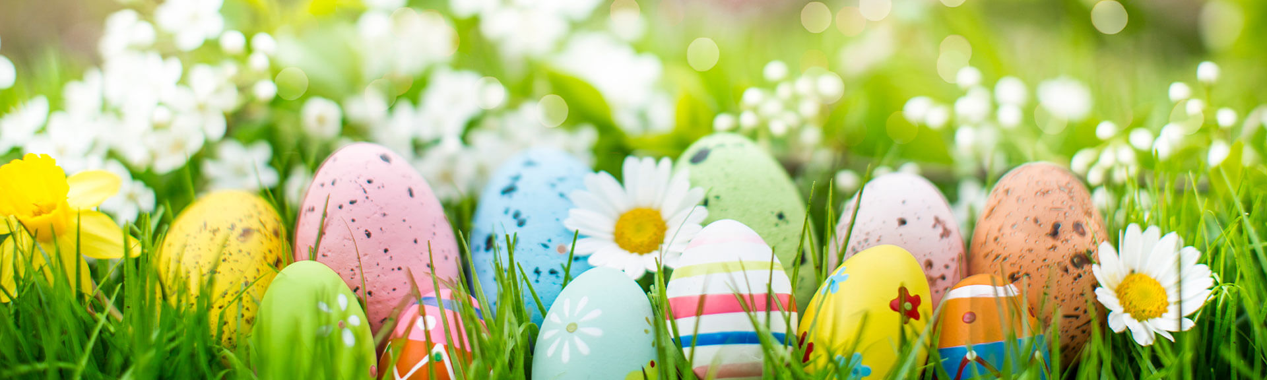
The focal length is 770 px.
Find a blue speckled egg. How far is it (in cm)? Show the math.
Position in the image: (532, 223)
Endpoints: (532, 320), (541, 150)
Size in pixels = sqrt((541 - 532)^2 + (320 - 150)^2) = 170 px
Real size ≈ 5.5 cm
Distance = focal length * real size / size in pixels = 770 * 5.5 / 170 = 24.9 cm
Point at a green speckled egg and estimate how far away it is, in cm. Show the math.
Position in the image: (751, 196)
Endpoints: (702, 138), (817, 282)
Size in pixels = sqrt((817 - 702)^2 + (282 - 138)^2) = 184 px
Real size ≈ 5.8 cm
Distance = focal length * real size / size in pixels = 770 * 5.8 / 184 = 24.3 cm
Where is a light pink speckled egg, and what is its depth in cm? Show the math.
Position in the image: (375, 227)
Endpoints: (327, 158), (426, 293)
Size in pixels = sqrt((426 - 327)^2 + (293 - 158)^2) = 167 px
Real size ≈ 5.0 cm
Distance = focal length * real size / size in pixels = 770 * 5.0 / 167 = 23.1 cm
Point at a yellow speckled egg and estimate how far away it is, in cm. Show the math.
Position in the image: (224, 256)
Endpoints: (212, 331), (236, 191)
Size in pixels = sqrt((236 - 212)^2 + (331 - 191)^2) = 142 px
Real size ≈ 4.1 cm
Distance = focal length * real size / size in pixels = 770 * 4.1 / 142 = 22.2 cm
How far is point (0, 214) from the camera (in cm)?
20.7
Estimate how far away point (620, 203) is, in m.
0.248
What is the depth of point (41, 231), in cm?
21.1
